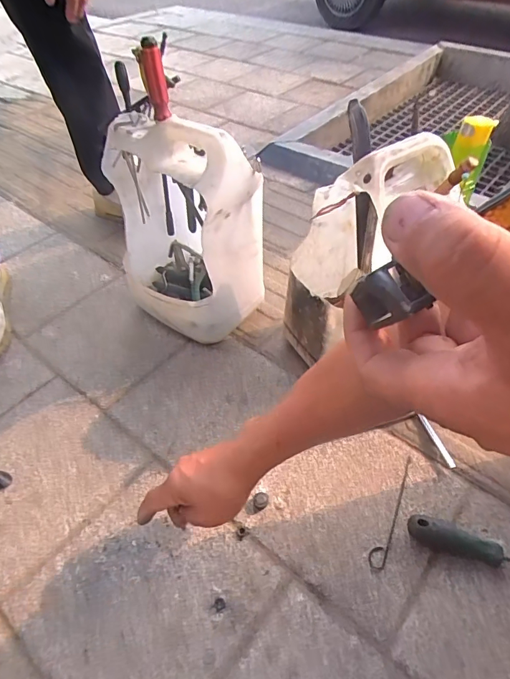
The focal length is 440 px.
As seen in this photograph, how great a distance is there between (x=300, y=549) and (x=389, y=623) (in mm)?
124

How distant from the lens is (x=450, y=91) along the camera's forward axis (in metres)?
1.67

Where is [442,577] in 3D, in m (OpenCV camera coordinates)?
(0.225, 0.286, 0.526)

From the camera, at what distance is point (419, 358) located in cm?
19.6

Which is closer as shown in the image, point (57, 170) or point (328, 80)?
point (57, 170)

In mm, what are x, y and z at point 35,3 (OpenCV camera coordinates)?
(-347, -533, 694)

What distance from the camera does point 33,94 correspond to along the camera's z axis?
1.59 metres

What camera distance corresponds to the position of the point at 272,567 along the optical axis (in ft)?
1.77

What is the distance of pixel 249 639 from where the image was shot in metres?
0.49

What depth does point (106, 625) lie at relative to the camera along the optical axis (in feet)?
1.65

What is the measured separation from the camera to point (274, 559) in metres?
0.55

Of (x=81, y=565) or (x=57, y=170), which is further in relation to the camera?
(x=57, y=170)

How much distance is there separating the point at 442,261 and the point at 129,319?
0.76 m

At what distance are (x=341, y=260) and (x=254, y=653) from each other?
0.59 metres

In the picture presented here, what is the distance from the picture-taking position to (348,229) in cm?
74.1

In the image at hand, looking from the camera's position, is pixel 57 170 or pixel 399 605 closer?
pixel 399 605

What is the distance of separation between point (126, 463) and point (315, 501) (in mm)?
275

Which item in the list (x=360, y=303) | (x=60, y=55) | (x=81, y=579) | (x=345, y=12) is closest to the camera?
(x=360, y=303)

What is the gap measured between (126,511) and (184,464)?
16.6 cm

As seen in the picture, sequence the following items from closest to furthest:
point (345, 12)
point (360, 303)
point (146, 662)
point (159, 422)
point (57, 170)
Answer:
point (360, 303), point (146, 662), point (159, 422), point (57, 170), point (345, 12)

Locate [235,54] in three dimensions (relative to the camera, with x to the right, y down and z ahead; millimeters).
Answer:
(-82, -1224, 1880)

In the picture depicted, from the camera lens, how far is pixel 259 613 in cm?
50.9

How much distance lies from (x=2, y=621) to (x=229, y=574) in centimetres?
26.7
